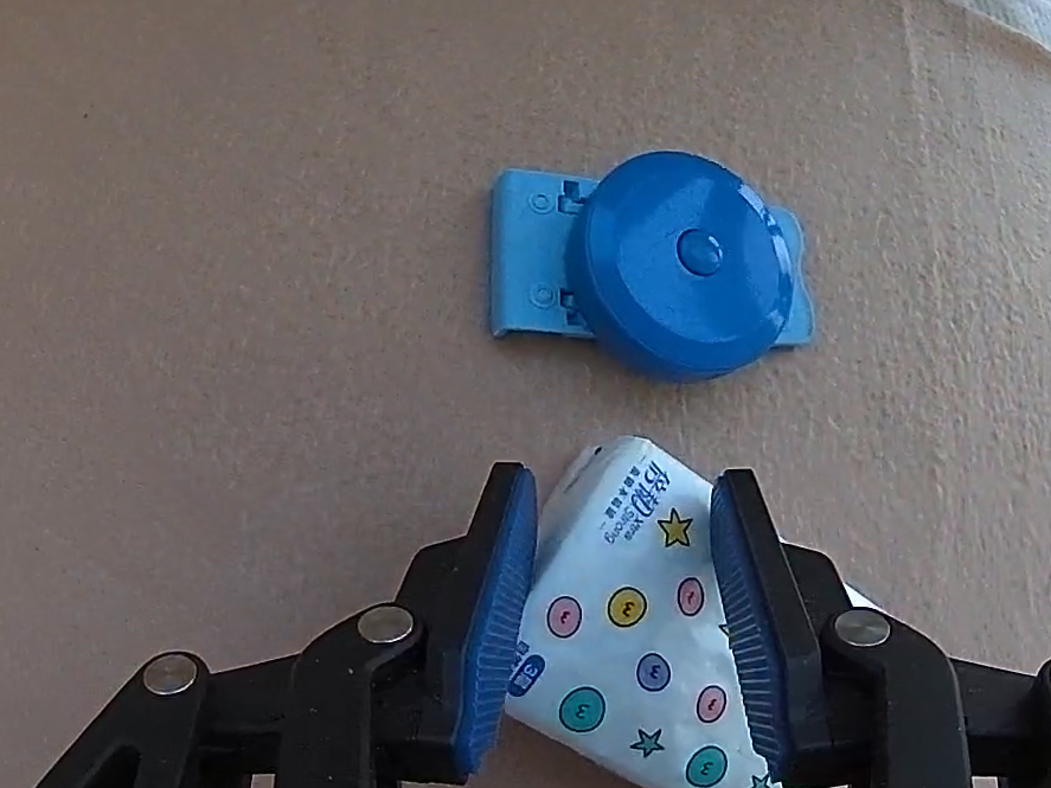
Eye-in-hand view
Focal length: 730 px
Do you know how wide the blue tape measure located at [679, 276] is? roughly 4.7cm
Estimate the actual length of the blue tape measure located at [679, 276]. roughly 6.8cm
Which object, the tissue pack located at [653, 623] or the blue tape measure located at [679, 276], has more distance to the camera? the blue tape measure
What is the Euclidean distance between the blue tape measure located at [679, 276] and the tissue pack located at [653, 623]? roughly 6.8cm
